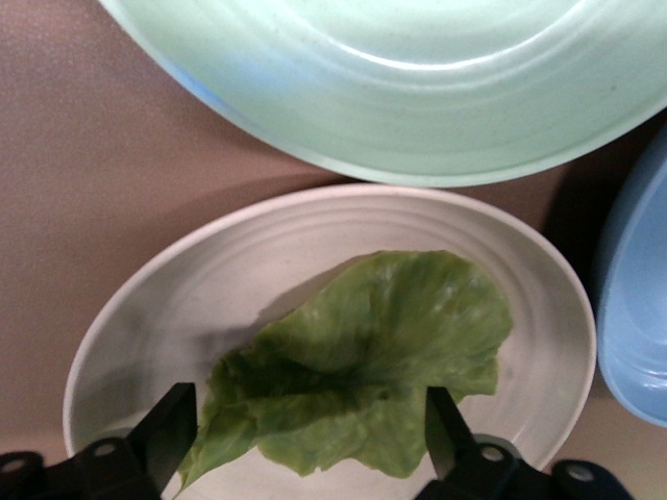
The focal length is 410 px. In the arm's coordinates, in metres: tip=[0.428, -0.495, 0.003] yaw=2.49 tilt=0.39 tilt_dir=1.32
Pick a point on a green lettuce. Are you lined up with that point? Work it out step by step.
Green lettuce: pixel (386, 333)
Where the gripper would land: (311, 407)
Gap right in the image ≈ 0.028 m
Gap up in the image ≈ 0.035 m
Image right, in the arm's axes = (cos(yaw), sin(yaw)) = (cos(2.49), sin(2.49)) = (-0.795, 0.606)
Image up, in the arm's axes = (-sin(yaw), cos(yaw)) = (-0.606, -0.795)
Move = gap right × image right + gap up × image up = 0.028 × (-0.795, 0.606) + 0.035 × (-0.606, -0.795) = (-0.043, -0.011) m
New position = tip + move = (0.428, -0.495) + (-0.043, -0.011) = (0.385, -0.506) m
Distance to move = √((-0.043)² + (-0.011)²) = 0.044 m
Lined up (within 0.02 m)? 0.044 ≥ 0.02, so no
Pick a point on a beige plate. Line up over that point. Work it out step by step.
Beige plate: pixel (208, 270)
Where the gripper would land: (311, 407)
Gap right in the image ≈ -0.030 m
Gap up in the image ≈ 0.069 m
Image right, in the arm's axes = (cos(yaw), sin(yaw)) = (cos(2.49), sin(2.49)) = (-0.795, 0.606)
Image up, in the arm's axes = (-sin(yaw), cos(yaw)) = (-0.606, -0.795)
Move = gap right × image right + gap up × image up = -0.030 × (-0.795, 0.606) + 0.069 × (-0.606, -0.795) = (-0.018, -0.073) m
New position = tip + move = (0.428, -0.495) + (-0.018, -0.073) = (0.410, -0.568) m
Distance to move = √((-0.018)² + (-0.073)²) = 0.075 m
Lined up to begin with (within 0.02 m)? 0.075 ≥ 0.02, so no
